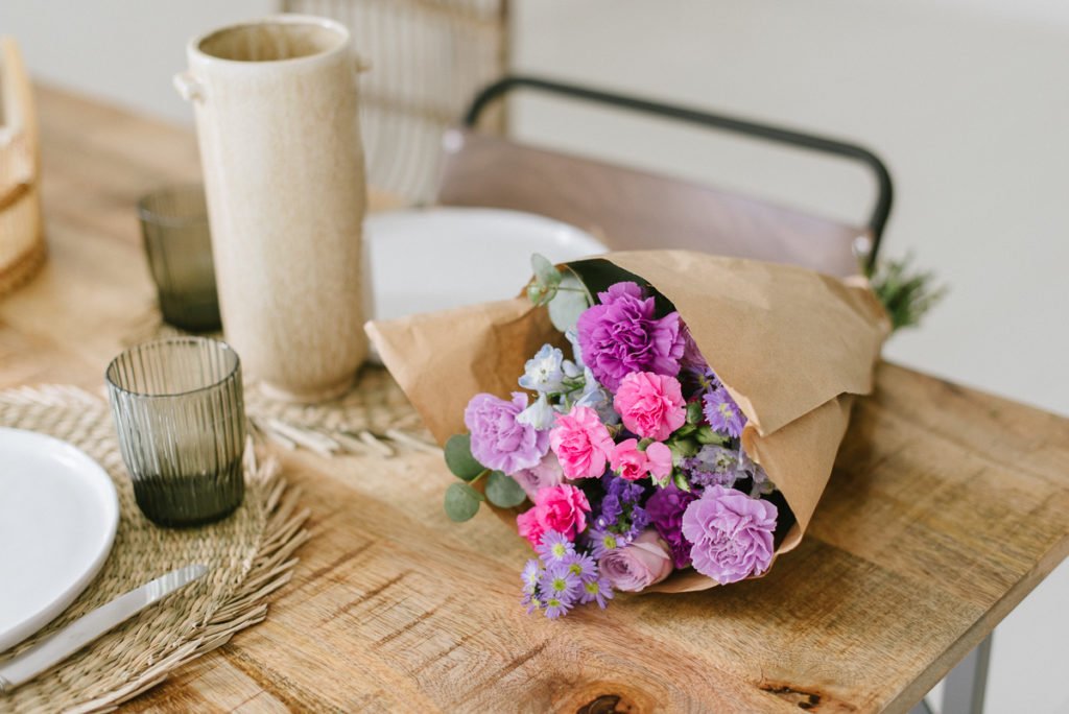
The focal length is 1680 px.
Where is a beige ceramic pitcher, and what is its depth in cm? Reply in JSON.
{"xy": [284, 197], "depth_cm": 114.2}
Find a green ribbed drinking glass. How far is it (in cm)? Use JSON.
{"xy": [180, 429], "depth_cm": 104.3}
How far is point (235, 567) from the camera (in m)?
1.041
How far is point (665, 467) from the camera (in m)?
0.979
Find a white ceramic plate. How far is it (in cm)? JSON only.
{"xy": [459, 257], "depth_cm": 138.8}
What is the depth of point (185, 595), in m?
1.019
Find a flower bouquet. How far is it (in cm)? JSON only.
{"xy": [644, 413], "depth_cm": 96.9}
